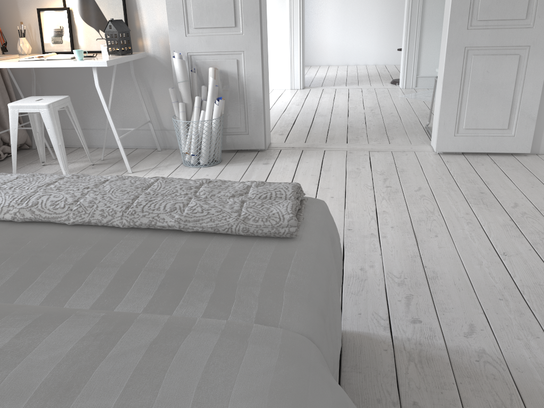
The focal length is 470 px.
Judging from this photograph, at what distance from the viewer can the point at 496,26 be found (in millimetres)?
3159

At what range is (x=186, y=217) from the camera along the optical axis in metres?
1.16

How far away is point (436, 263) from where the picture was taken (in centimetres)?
207

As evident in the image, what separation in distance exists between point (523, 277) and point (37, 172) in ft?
10.4

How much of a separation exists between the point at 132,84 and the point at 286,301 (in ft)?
10.8

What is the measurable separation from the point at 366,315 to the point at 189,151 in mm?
2050

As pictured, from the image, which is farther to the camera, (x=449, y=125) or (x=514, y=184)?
(x=449, y=125)

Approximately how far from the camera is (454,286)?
190 cm

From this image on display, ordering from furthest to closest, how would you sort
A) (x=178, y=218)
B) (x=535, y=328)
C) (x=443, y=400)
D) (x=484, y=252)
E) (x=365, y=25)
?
(x=365, y=25) > (x=484, y=252) > (x=535, y=328) > (x=443, y=400) > (x=178, y=218)

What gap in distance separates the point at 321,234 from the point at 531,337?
3.04 ft

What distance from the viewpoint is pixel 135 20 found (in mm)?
3576

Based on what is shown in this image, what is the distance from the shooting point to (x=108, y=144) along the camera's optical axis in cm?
401

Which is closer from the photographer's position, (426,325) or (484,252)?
(426,325)

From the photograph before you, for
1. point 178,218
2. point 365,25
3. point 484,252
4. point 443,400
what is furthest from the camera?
point 365,25

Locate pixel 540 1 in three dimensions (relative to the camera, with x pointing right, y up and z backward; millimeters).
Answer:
(1744, 1304, -3065)

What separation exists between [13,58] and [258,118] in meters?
1.82

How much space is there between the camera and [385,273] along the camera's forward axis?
2.00m

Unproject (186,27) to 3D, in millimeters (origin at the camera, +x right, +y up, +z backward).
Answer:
(-616, 1264, -3403)

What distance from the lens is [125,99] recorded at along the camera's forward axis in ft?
12.6

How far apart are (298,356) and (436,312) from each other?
3.73 feet

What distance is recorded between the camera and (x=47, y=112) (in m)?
3.08

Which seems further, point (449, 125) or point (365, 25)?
point (365, 25)

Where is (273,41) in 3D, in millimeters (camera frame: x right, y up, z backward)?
(25, 2179, -6389)
